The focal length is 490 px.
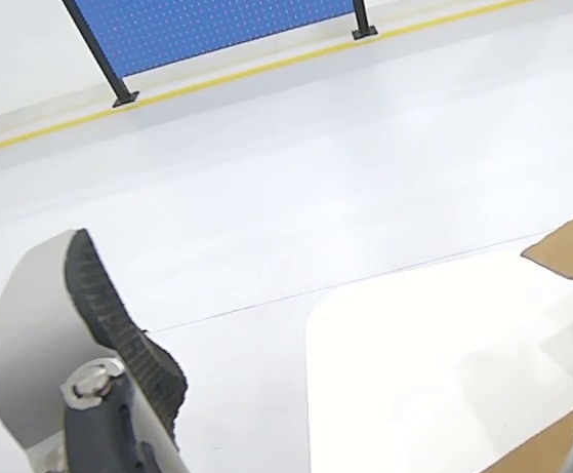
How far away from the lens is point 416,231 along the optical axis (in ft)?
4.765

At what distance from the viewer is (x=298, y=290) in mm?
1421

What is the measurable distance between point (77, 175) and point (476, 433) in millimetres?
2270

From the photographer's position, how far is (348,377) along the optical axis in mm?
476

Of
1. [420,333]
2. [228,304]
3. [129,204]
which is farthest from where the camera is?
[129,204]

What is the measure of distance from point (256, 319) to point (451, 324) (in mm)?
949

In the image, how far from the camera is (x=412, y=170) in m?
1.682

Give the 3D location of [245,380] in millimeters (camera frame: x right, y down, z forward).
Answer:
(-102, 360, 1250)

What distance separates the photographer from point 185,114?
2.555 metres

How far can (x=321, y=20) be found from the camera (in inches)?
105.53

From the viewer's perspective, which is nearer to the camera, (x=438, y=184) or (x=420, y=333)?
(x=420, y=333)

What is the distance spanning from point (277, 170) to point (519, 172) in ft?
2.910

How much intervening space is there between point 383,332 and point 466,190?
1.156 metres

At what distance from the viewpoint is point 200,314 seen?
1.471 metres

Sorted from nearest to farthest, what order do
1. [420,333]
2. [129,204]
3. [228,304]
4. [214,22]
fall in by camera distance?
[420,333] < [228,304] < [129,204] < [214,22]

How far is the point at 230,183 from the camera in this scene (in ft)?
6.424

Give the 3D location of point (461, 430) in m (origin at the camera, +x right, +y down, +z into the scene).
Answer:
(0.150, 0.168, 0.403)

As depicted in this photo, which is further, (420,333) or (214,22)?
(214,22)

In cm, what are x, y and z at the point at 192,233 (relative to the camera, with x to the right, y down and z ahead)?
(-32.6, -1.0, 178.1)

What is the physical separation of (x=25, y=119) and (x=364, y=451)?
3.103 meters

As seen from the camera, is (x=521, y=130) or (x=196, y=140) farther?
(x=196, y=140)

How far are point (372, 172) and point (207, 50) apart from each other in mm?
1490

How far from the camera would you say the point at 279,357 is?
1272 millimetres
